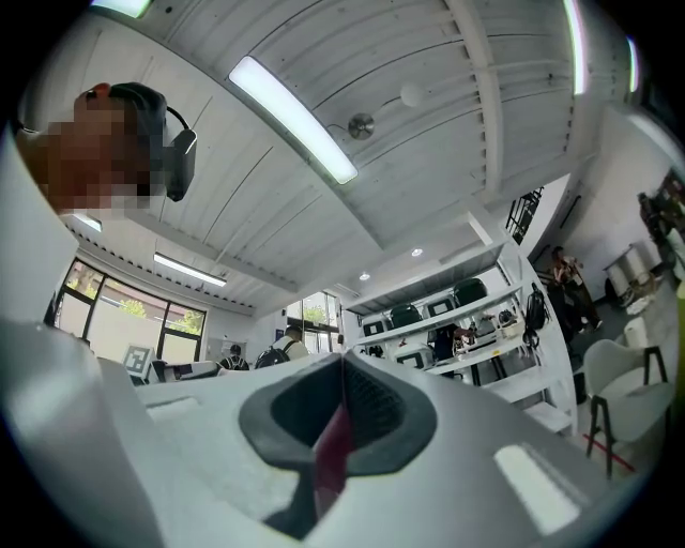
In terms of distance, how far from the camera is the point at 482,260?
1.401 m

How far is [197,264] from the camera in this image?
2.498m

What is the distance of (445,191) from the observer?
1883mm

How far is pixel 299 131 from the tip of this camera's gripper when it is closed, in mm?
1377

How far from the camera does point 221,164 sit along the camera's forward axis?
4.186 feet

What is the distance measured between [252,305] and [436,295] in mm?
4552

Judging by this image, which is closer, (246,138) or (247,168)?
(246,138)

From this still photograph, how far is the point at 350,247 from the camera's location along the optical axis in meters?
2.707

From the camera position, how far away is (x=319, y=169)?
1496mm

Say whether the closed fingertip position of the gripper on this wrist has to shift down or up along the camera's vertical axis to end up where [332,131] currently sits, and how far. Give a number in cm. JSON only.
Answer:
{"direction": "up", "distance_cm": 139.6}

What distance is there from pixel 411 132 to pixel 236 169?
1.868m

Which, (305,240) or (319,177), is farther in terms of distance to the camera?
(305,240)

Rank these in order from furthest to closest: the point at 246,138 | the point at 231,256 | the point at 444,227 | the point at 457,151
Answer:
the point at 231,256 > the point at 444,227 > the point at 457,151 > the point at 246,138

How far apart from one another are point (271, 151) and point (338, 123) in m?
0.703

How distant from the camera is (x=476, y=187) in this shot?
180.7 centimetres

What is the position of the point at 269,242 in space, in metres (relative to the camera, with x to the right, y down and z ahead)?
(-1.117, -0.487, 2.348)

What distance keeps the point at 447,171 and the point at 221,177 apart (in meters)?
2.710

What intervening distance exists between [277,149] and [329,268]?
2.236m

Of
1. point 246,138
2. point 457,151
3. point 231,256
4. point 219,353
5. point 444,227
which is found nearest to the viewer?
point 246,138

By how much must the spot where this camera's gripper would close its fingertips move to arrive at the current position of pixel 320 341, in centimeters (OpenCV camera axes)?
(-87.8, 280.8, 635.8)

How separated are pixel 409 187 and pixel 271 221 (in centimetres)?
186.1

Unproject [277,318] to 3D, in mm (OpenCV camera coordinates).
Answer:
(-2121, 1479, 5065)

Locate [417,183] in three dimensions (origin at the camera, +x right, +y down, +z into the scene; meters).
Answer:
(0.967, -1.148, 1.784)

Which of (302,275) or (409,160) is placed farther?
(302,275)

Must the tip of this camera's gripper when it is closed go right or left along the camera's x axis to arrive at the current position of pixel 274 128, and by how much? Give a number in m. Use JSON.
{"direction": "left", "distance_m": 0.549}

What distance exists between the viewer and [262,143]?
4.003 feet

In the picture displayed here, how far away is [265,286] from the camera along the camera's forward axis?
136.55 inches
